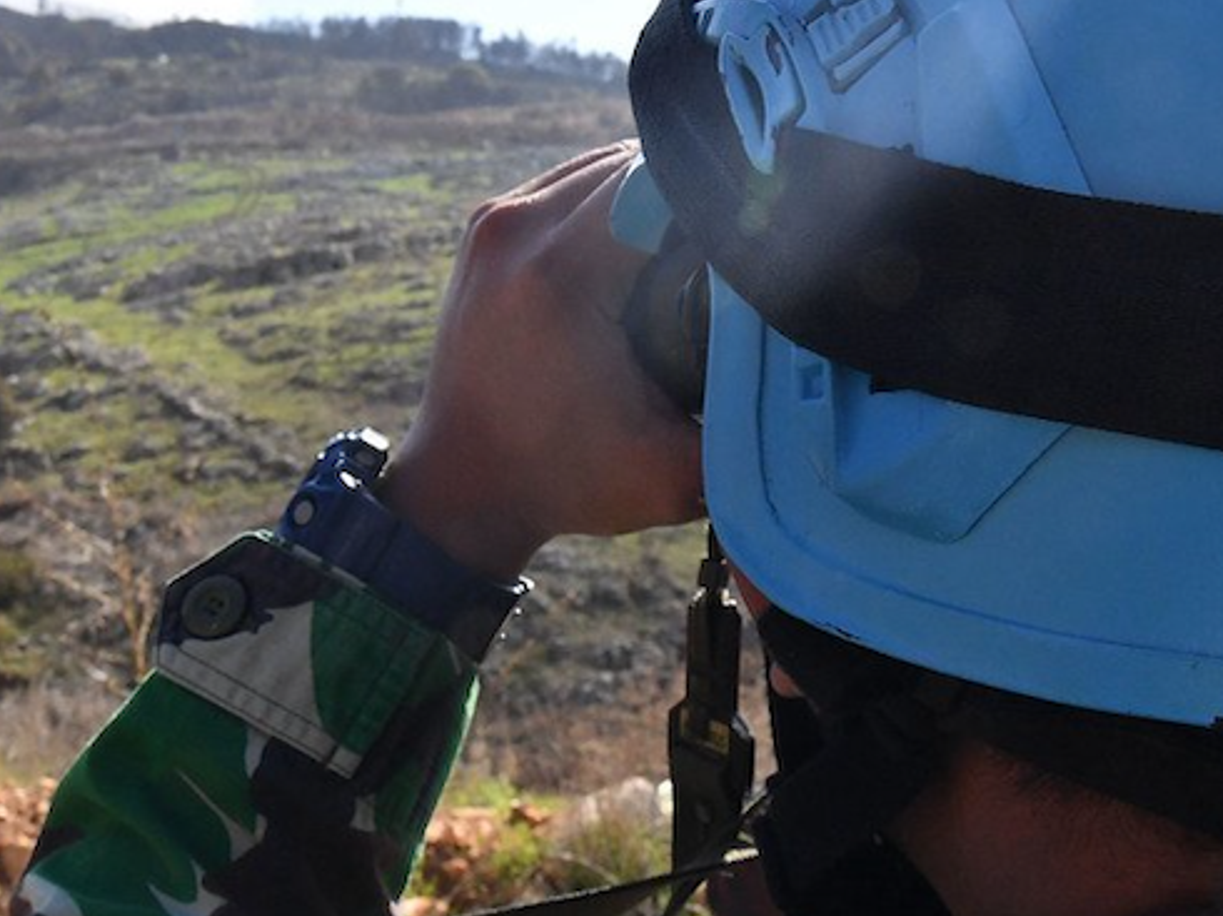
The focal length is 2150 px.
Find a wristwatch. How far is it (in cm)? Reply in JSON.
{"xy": [393, 547], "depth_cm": 58.0}
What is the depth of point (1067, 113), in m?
0.431
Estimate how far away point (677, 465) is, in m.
0.555
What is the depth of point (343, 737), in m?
0.568
